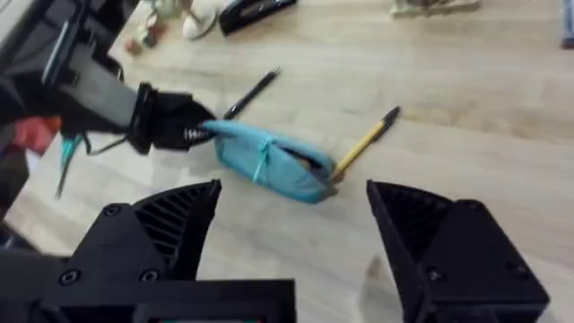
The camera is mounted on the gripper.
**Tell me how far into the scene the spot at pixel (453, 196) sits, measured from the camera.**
0.404 m.

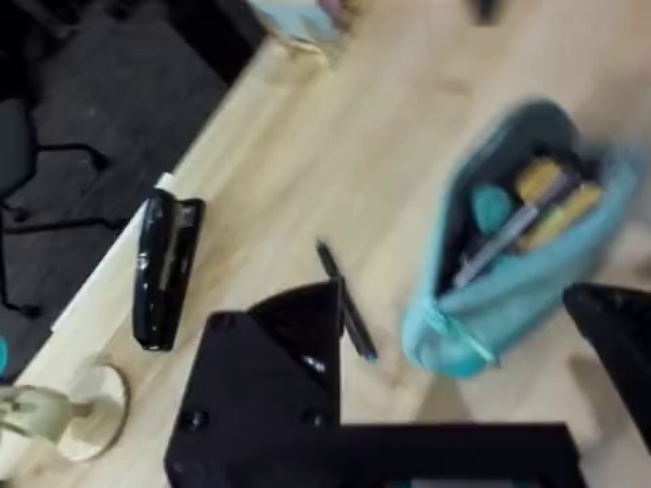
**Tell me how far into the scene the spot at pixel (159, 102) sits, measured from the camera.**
2.086 m.

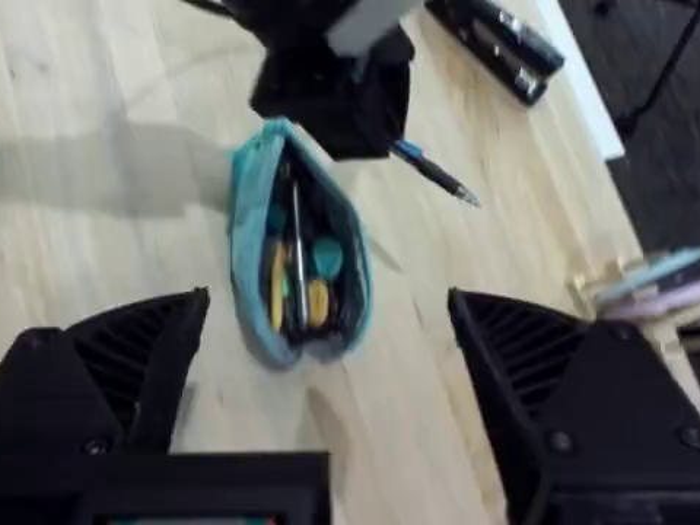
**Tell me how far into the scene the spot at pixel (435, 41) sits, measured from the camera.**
0.648 m.

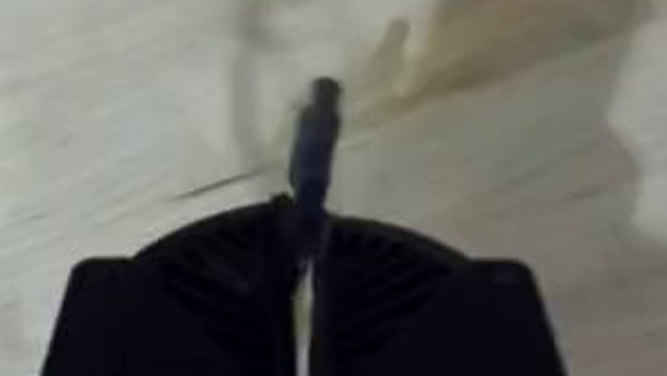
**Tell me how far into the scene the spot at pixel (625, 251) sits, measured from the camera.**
0.287 m.

